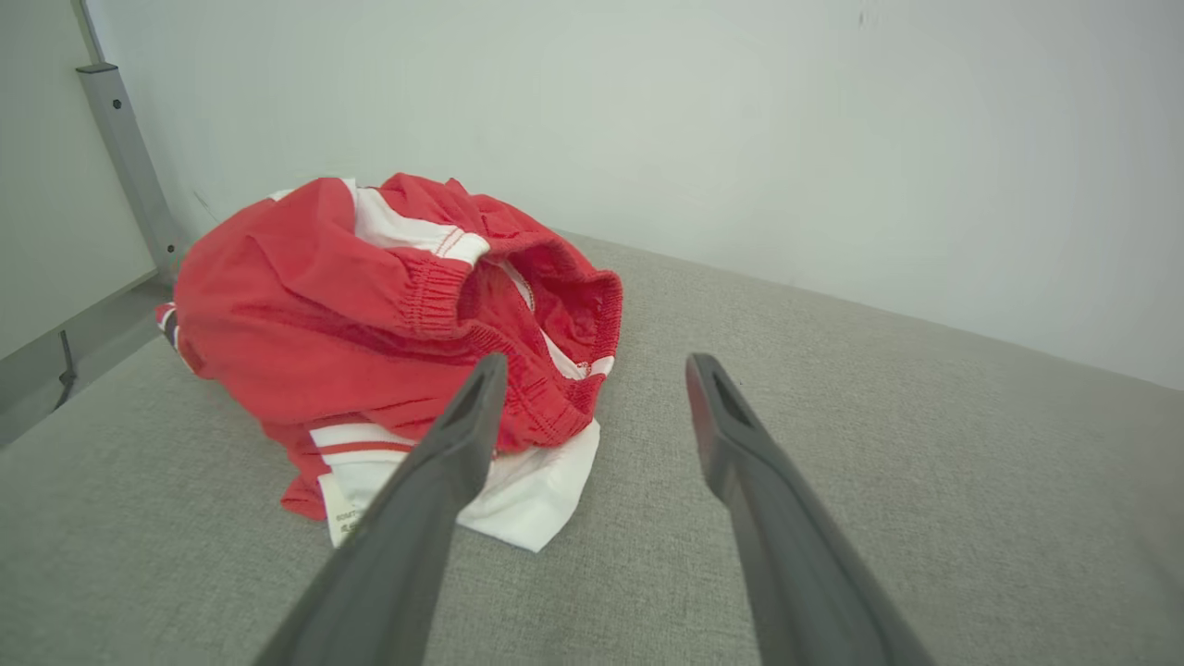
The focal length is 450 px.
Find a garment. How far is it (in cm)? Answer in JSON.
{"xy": [370, 304], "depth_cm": 16.7}
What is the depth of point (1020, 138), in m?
0.48
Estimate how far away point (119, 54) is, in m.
0.58
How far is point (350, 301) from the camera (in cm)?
16.7
